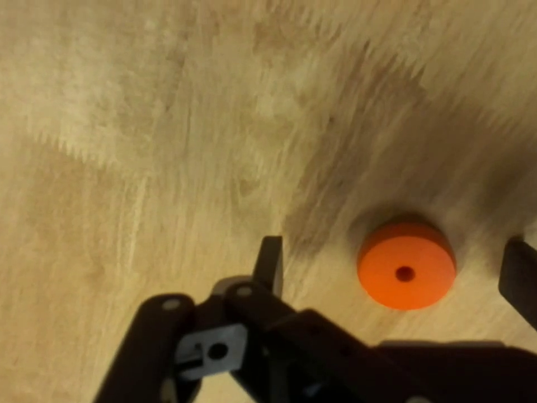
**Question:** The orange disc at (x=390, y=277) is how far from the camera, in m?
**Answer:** 0.156 metres from the camera.

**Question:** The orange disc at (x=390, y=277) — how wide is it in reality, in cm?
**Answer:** Around 3.6 centimetres, I'd say.

